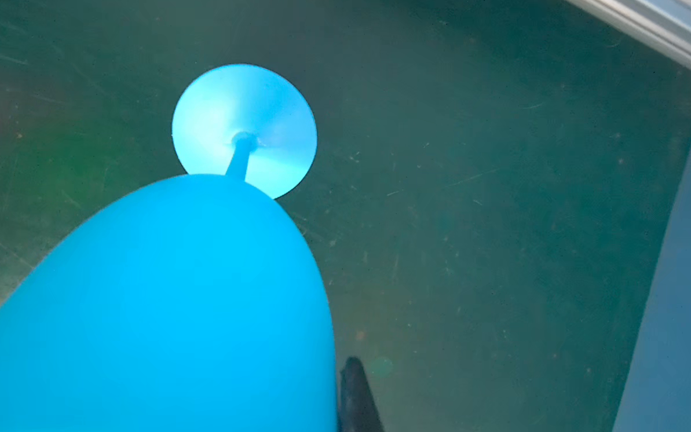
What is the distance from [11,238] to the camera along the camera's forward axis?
22.9 centimetres

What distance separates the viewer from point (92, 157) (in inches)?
9.16

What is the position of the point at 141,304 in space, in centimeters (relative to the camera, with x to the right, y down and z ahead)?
(-3.3, 1.3, 6.3)

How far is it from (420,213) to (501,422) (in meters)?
0.179

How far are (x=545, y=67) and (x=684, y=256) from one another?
9.29 inches

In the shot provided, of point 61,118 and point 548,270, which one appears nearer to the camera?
point 61,118

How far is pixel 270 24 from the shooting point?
0.814ft

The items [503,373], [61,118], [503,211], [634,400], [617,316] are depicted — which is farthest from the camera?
[634,400]

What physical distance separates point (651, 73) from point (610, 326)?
0.686 ft

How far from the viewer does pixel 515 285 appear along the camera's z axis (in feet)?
1.094

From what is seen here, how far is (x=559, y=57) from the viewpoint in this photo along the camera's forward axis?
1.028 ft

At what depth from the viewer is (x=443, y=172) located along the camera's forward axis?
0.987 feet

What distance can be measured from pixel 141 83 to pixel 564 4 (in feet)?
1.071

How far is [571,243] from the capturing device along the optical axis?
0.343m

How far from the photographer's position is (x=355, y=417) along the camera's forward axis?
7.9 cm

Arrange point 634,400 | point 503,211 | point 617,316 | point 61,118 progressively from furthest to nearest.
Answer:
point 634,400 > point 617,316 > point 503,211 > point 61,118

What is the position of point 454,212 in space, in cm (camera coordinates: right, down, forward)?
(8.3, -0.5, 30.9)

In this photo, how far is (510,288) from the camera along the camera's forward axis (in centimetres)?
33.3

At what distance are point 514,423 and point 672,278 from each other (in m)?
0.212

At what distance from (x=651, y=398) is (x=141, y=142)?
1.600ft

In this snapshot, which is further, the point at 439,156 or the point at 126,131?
the point at 439,156

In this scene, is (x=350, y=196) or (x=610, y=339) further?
(x=610, y=339)

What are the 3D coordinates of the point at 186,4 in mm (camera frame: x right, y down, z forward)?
(-103, -128, 232)
